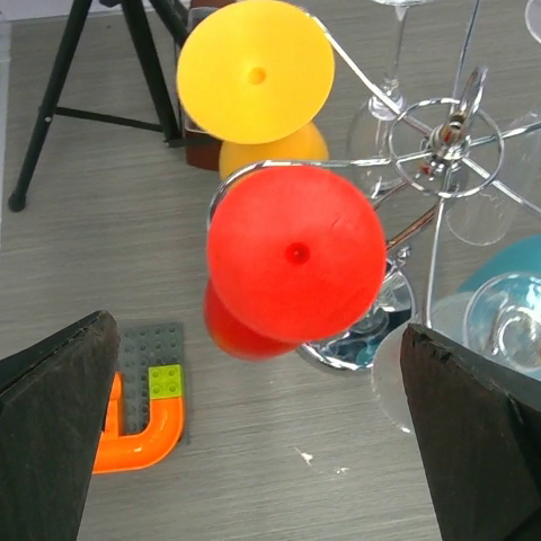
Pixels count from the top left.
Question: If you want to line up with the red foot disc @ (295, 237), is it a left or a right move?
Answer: right

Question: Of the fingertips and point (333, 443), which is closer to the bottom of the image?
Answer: point (333, 443)

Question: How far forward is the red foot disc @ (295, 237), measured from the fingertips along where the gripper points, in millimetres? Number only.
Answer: 60

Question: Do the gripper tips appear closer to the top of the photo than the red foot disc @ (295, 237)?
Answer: no

